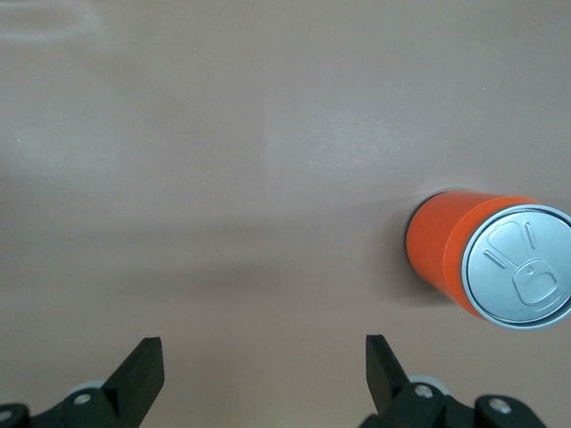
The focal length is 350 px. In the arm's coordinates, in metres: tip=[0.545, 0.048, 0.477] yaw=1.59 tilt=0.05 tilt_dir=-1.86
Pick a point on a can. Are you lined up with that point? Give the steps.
Can: at (494, 251)
Going straight down, the gripper lands at: (292, 222)
Gap right in the picture ≈ 0.263 m
Gap up in the picture ≈ -0.018 m
Picture right, in the arm's axes = (cos(yaw), sin(yaw)) = (cos(1.59), sin(1.59)) = (-0.019, 1.000)
Picture up, in the arm's axes = (-sin(yaw), cos(yaw)) = (-1.000, -0.019)
Move = gap right × picture right + gap up × picture up = 0.263 × (-0.019, 1.000) + (-0.018) × (-1.000, -0.019) = (0.013, 0.263) m
Target = tip + move = (0.545, 0.048) + (0.013, 0.263) = (0.558, 0.311) m
Length of the move = √(0.013² + 0.263²) = 0.263 m
Lined up (within 0.02 m)? 0.263 ≥ 0.02, so no
